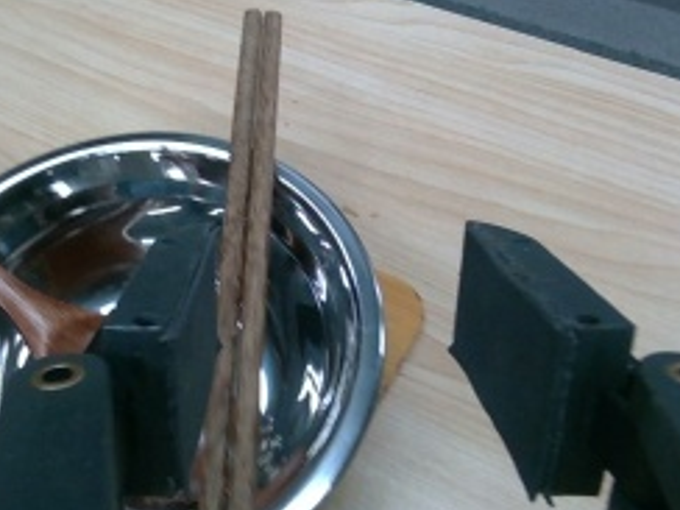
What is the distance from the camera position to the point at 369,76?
0.942 feet

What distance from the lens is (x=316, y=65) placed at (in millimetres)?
291

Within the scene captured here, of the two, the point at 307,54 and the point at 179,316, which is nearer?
the point at 179,316

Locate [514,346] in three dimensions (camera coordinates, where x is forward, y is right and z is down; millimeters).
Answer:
(83, 23, 12)

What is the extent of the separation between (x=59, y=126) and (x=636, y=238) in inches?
9.62

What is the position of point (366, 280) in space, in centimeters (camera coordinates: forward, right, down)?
(16.2, 0.7, 0.6)

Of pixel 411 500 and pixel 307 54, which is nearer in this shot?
pixel 411 500

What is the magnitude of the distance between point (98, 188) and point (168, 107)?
94 mm

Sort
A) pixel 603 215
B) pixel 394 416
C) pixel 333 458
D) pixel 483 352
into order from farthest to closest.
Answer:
pixel 603 215
pixel 394 416
pixel 333 458
pixel 483 352

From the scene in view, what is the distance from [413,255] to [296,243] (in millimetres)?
65

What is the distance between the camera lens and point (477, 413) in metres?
0.196

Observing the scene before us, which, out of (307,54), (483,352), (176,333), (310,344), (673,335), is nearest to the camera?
(176,333)

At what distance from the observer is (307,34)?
0.999ft

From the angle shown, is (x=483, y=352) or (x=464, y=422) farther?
(x=464, y=422)

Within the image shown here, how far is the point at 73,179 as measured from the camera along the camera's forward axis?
185mm

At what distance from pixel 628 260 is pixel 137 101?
0.216 metres

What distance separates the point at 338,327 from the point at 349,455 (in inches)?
1.45

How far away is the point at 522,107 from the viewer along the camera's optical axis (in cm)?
27.9

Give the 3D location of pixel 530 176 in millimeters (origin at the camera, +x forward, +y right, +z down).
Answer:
(255, 78, -32)

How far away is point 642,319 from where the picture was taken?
0.718 feet

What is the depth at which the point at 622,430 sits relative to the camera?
7.2cm

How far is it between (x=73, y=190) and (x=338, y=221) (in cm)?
8.6

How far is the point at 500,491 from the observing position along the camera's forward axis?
183mm
